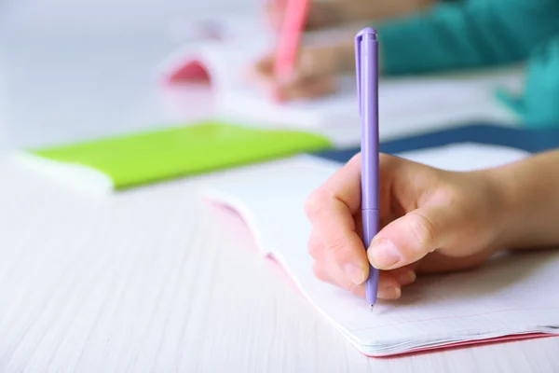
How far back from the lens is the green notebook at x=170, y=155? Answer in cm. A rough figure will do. 81
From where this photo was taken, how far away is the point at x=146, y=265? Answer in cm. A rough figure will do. 59
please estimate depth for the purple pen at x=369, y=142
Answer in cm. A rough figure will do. 48
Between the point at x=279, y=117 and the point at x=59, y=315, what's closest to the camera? point at x=59, y=315
